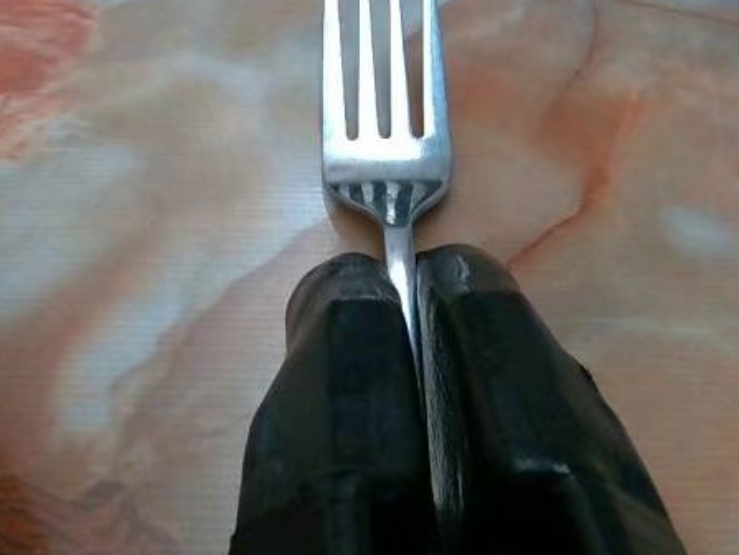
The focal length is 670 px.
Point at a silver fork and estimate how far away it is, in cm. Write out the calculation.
Location: (395, 177)
Edge pixels: (324, 158), (451, 158)
Size in pixels = 451 - 324 = 127 px
Real size ~ 2.4 cm
Distance from the camera = focal length * real size / size in pixels = 670 * 2.4 / 127 = 12.7 cm
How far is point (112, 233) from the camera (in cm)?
11.7
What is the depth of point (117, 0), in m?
0.157
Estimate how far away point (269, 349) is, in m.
0.105
